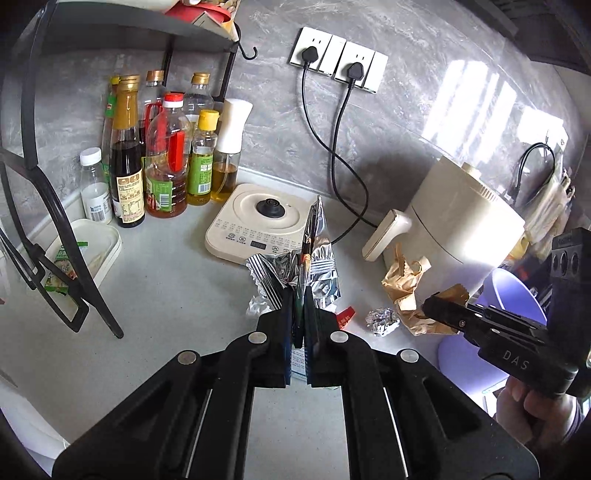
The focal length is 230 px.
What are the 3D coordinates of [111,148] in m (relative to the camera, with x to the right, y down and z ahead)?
(-0.273, -0.131, 0.237)

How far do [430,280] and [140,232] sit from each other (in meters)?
0.504

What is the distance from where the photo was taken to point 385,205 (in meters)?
0.517

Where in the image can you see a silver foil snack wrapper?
(318, 255)

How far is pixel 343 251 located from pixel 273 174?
0.232 meters

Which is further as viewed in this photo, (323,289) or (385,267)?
(385,267)

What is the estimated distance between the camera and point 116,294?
0.753 feet

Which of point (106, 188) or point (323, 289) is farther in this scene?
point (106, 188)

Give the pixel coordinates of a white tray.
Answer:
(92, 247)

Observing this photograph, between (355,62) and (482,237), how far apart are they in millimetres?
373

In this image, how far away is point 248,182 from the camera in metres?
0.499

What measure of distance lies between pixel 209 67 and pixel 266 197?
0.318 m

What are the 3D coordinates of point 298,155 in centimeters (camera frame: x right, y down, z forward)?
(0.7, -17.6, 47.0)

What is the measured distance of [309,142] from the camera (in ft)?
1.476

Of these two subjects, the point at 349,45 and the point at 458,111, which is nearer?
the point at 349,45

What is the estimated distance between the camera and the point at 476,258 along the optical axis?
0.283 meters

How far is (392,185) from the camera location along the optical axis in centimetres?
48.5

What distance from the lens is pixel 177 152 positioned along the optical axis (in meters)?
0.306

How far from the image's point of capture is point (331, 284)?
140 millimetres
